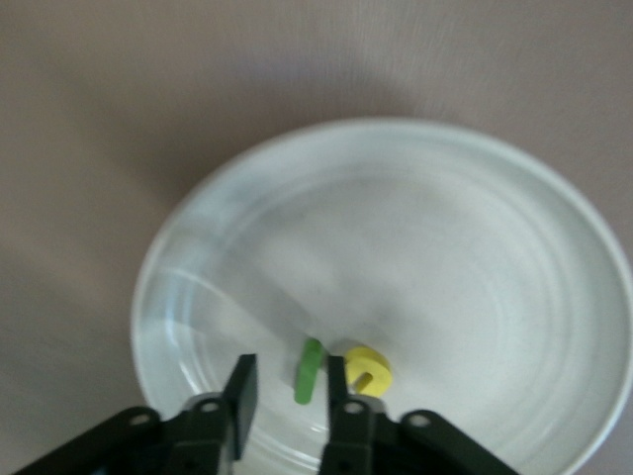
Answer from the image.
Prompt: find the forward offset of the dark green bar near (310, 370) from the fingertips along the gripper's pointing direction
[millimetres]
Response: 9 mm.

